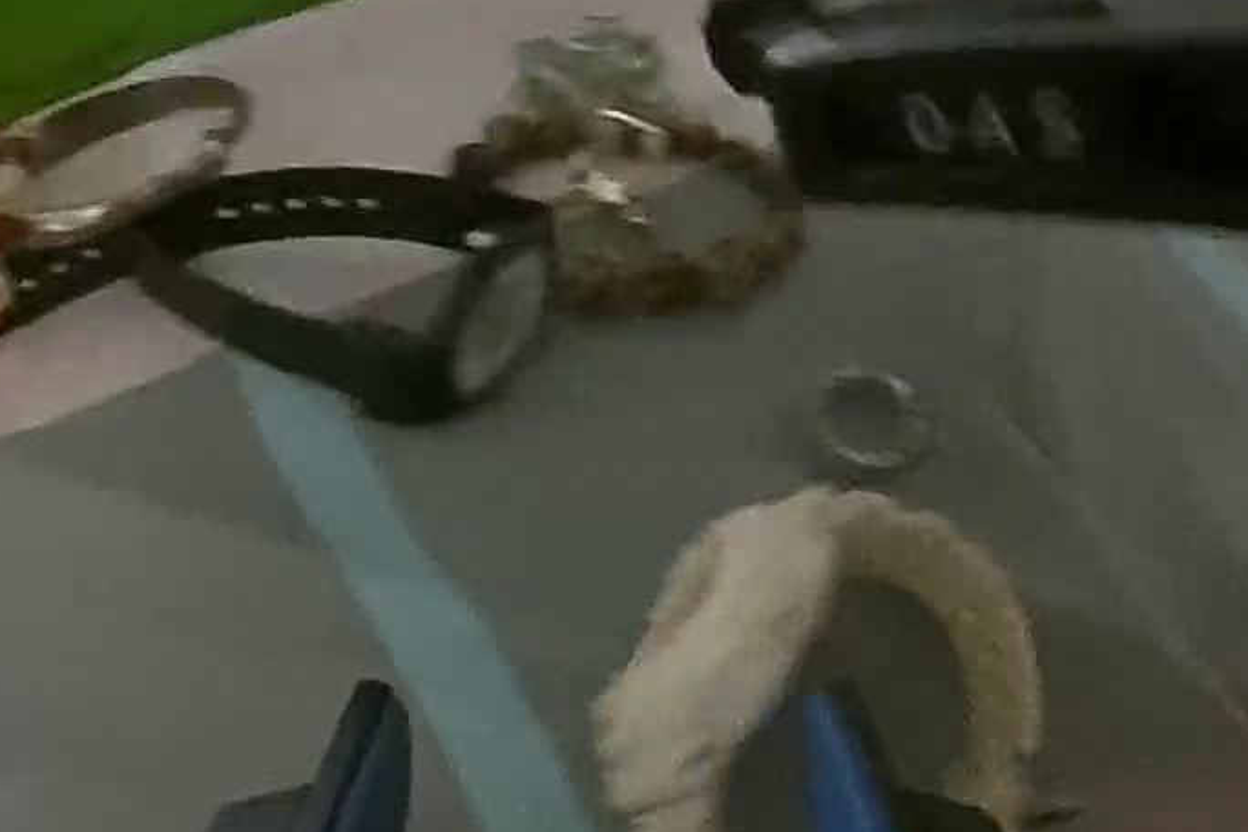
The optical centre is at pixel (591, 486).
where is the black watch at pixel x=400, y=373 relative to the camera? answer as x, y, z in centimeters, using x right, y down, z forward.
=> (-3.3, -0.8, 18.5)
